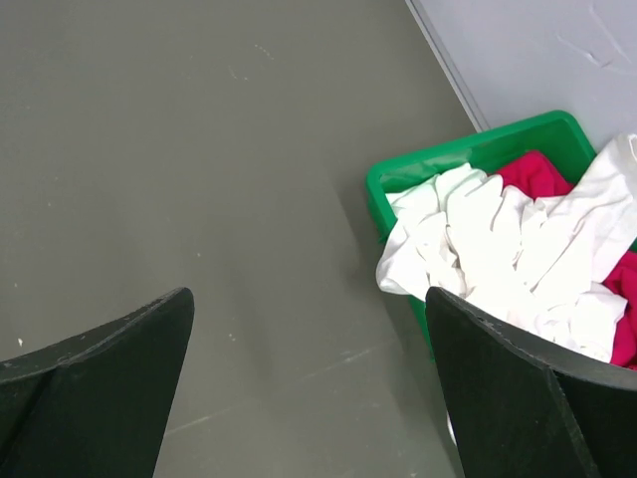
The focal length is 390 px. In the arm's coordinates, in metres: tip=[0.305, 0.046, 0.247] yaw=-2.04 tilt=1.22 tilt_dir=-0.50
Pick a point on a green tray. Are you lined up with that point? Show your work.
Green tray: at (553, 133)
Where the gripper would land if it went straight down: (286, 346)
Offset right in the picture ≈ 0.284 m
Offset up in the picture ≈ 0.225 m
Picture right, in the arm's axes = (cos(yaw), sin(yaw)) = (cos(-2.04), sin(-2.04)) = (-0.452, -0.892)
Picture up, in the arm's axes = (-sin(yaw), cos(yaw)) = (0.892, -0.452)
Move = offset right × picture right + offset up × picture up = 0.284 × (-0.452, -0.892) + 0.225 × (0.892, -0.452) = (0.072, -0.355) m
New position = tip + move = (0.305, 0.046) + (0.072, -0.355) = (0.377, -0.309) m
Length of the move = √(0.072² + (-0.355)²) = 0.362 m
Lined up (within 0.02 m)? 0.362 ≥ 0.02, so no
